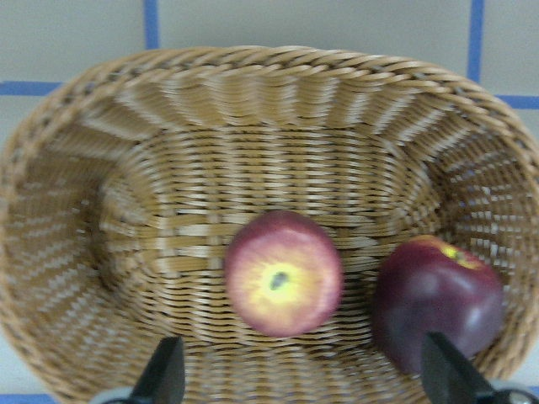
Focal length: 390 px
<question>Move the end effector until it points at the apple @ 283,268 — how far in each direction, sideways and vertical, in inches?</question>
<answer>0.2 left, then 0.5 up</answer>
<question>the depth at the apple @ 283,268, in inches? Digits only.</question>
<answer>8.9</answer>
